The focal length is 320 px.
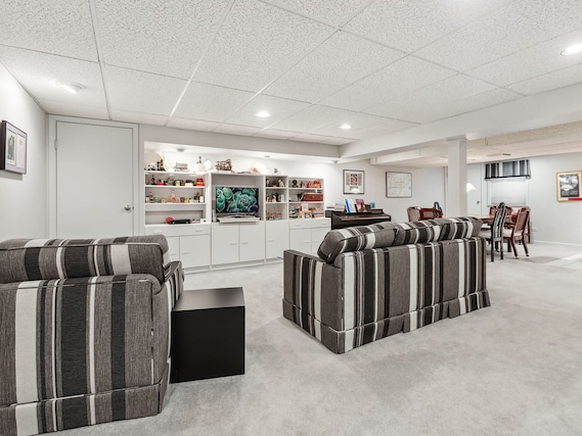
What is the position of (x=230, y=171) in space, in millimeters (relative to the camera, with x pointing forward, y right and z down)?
(5661, -1052, -826)

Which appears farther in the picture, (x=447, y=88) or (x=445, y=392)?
(x=447, y=88)

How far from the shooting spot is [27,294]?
147 cm

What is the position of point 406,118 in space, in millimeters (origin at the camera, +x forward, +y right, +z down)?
(4474, 1638, -1401)

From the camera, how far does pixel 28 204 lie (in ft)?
11.1

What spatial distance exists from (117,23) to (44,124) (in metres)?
2.82

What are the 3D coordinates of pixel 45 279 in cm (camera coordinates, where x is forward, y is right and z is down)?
(154, -115, 29)

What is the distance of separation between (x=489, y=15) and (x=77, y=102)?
4.07 metres

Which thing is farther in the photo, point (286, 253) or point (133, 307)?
point (286, 253)

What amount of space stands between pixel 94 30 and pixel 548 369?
12.0 ft

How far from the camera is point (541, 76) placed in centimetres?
293

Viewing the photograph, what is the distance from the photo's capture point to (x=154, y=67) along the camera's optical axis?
2790 mm

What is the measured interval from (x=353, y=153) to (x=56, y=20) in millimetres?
4976

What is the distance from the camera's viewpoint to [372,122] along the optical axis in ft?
15.2

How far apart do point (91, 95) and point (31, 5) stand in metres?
1.68

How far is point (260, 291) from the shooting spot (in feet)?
13.1

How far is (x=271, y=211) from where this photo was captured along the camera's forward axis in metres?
6.48

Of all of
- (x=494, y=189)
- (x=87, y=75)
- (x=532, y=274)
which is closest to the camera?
(x=87, y=75)

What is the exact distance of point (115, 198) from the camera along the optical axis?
4584 mm

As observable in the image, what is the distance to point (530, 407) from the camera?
1.60 meters

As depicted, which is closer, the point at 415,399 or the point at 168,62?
the point at 415,399

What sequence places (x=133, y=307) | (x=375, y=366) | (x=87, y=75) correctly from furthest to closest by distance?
(x=87, y=75) → (x=375, y=366) → (x=133, y=307)

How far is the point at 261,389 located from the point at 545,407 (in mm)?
1490
